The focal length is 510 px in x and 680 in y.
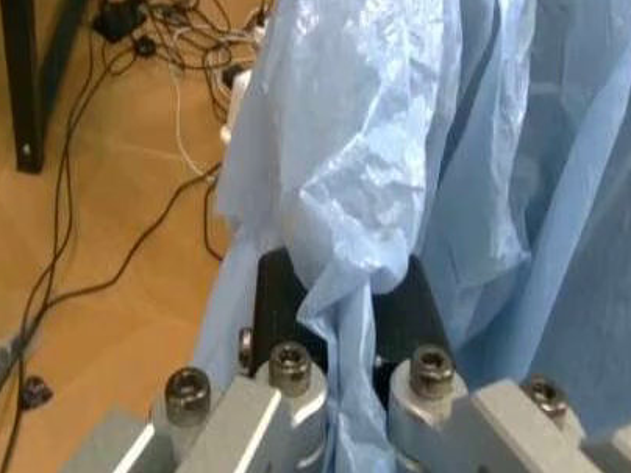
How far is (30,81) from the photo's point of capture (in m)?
1.040

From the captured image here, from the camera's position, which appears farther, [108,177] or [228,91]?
[228,91]

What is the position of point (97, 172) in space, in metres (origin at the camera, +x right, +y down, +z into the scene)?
(-0.546, -0.120, 1.243)

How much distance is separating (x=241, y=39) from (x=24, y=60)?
33.41 inches

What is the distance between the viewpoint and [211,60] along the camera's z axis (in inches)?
64.16

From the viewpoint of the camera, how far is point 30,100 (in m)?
1.063

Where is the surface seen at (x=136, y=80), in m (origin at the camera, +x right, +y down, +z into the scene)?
(-0.528, -0.345, 1.471)

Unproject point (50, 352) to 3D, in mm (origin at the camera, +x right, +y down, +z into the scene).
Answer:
(-520, 171, 967)

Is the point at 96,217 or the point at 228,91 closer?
the point at 96,217

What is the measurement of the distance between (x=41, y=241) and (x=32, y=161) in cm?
16.4

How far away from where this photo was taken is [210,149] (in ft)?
4.625

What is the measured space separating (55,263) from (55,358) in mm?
184

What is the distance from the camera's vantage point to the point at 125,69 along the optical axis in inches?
58.23

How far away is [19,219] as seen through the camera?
1.100 m

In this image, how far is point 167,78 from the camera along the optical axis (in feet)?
4.968

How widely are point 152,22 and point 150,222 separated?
0.673m

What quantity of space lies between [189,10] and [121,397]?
113.9 centimetres

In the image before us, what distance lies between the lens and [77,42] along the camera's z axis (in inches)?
58.32

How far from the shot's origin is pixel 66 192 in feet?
3.869

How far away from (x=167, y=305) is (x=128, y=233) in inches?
7.01
